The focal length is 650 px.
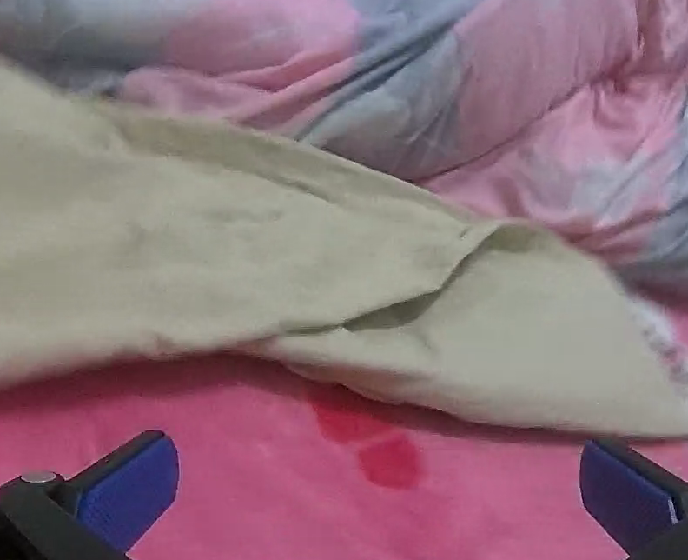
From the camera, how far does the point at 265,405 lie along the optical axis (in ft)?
1.08

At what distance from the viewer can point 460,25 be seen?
520mm

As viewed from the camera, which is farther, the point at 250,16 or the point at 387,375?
the point at 250,16

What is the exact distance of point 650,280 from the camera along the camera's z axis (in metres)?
0.54

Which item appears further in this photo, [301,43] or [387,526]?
[301,43]

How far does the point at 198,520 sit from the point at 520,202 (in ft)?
1.33

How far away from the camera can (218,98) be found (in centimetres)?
45.8

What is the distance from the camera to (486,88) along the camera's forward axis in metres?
0.50

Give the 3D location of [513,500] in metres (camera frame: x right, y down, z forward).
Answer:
(0.087, 0.114, 0.316)

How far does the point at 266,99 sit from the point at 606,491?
40.7 centimetres

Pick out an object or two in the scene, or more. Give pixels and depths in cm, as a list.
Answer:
- pink bed [290, 551]: 24.9 cm
- bunched quilt [464, 47]: 50.6 cm

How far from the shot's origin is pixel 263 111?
1.529 feet

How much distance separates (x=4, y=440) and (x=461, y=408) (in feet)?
0.77

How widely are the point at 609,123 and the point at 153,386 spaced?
507 millimetres

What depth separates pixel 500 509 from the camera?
1.011 ft

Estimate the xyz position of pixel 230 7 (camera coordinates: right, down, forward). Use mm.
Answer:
(-89, -209, 467)

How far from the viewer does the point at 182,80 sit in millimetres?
452

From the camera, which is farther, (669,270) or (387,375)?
(669,270)
